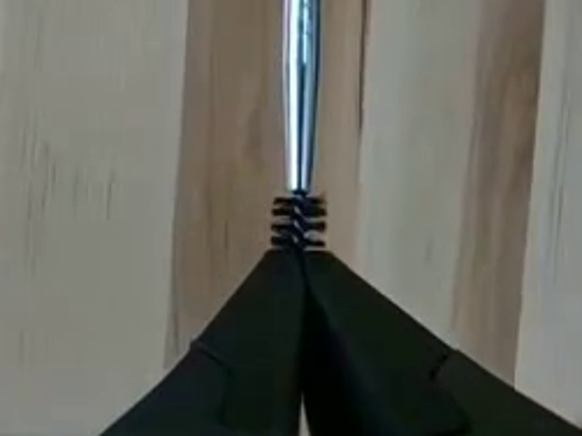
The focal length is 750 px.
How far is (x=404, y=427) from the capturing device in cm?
6.4

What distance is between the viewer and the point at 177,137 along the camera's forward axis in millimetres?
178

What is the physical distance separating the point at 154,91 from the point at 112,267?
4.3cm

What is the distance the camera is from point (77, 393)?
7.13 inches

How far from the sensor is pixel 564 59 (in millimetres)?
189

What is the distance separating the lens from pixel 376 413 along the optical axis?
0.070 meters

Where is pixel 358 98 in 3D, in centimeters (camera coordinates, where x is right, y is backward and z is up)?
(1.6, -18.3, 2.9)

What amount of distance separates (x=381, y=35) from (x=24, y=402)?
0.123 metres

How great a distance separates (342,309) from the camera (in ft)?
0.285

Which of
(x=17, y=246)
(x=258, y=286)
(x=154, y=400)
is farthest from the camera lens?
(x=17, y=246)

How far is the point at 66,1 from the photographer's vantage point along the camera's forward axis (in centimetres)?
17.1

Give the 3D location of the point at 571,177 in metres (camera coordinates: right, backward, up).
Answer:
(0.070, -0.192, 0.010)

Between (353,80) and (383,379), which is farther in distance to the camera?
(353,80)

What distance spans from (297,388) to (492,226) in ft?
0.429

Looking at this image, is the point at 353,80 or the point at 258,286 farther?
the point at 353,80

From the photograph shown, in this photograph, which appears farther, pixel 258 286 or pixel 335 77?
pixel 335 77

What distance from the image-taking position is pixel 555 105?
190mm

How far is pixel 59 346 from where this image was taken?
0.588 ft

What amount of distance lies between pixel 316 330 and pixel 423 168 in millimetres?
107

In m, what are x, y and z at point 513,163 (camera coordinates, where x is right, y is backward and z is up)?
(0.055, -0.190, 0.014)

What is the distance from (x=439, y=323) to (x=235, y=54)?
0.083m

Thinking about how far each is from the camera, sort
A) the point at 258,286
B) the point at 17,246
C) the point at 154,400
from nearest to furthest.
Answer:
the point at 154,400
the point at 258,286
the point at 17,246
